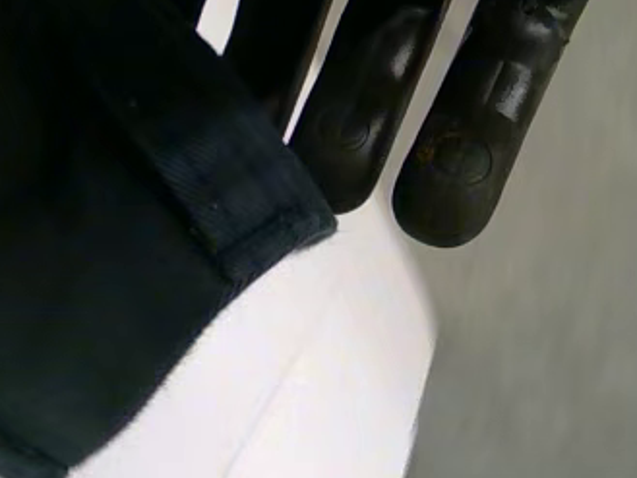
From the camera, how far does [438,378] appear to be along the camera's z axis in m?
0.747

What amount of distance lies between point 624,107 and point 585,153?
4.5 centimetres

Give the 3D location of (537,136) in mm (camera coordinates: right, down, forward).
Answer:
(174, -83, 645)

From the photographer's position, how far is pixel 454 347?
0.731 meters

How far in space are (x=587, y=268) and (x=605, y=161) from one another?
0.302ft

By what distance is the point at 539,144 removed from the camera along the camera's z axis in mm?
646

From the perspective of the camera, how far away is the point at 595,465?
73.8 cm

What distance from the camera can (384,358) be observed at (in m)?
0.542

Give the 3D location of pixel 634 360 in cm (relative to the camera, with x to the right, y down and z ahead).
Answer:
(26.6, 10.4, 69.3)

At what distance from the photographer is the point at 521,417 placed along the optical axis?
74.0 cm

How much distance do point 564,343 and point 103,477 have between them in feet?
1.740

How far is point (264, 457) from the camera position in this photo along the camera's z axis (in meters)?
0.353

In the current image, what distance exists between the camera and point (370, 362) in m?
0.515

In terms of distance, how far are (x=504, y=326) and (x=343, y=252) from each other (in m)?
0.237

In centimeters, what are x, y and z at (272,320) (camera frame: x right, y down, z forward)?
(-2.5, 4.3, 40.8)

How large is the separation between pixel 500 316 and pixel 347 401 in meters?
0.291

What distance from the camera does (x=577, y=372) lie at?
0.710 metres

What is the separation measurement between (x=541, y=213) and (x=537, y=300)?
3.16 inches
